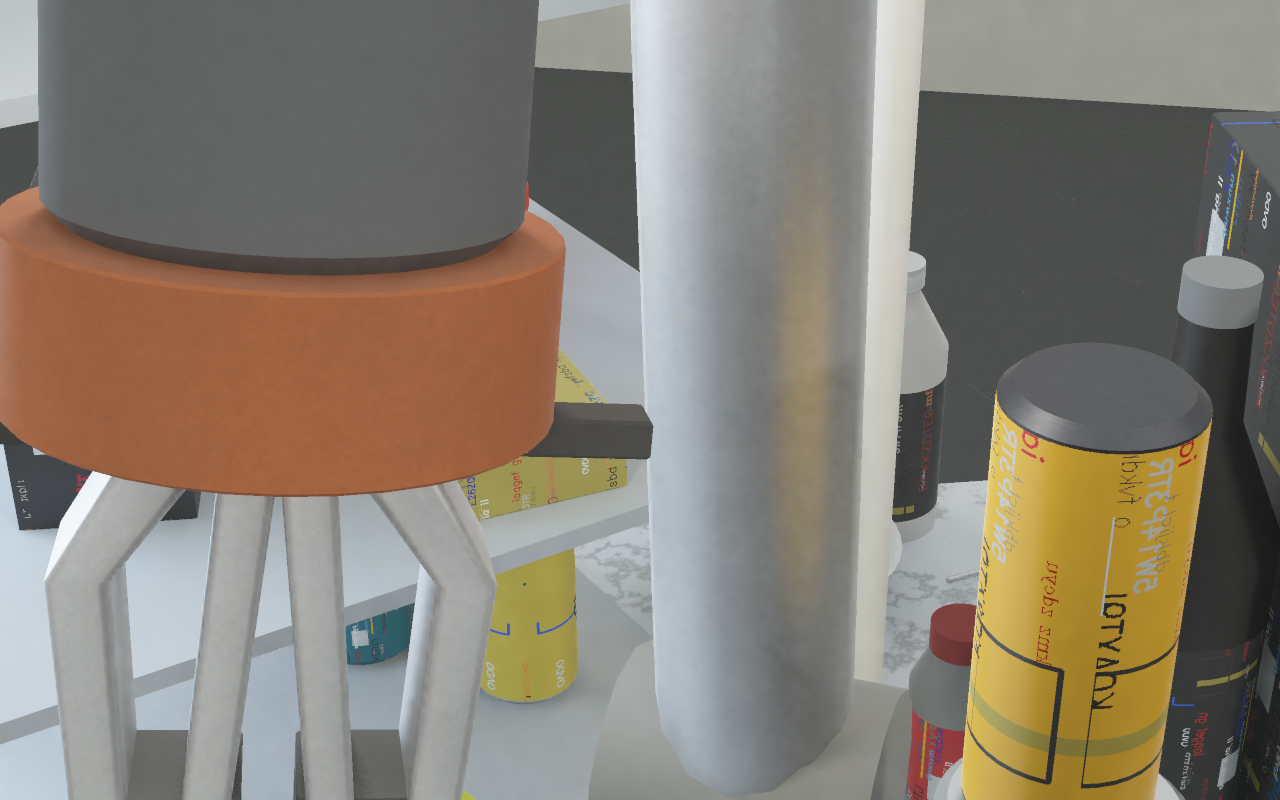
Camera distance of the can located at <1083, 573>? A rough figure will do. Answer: 49 centimeters.
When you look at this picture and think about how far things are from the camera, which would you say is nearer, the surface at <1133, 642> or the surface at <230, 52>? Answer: The surface at <230, 52>.
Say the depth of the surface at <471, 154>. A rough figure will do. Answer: 26 centimeters.
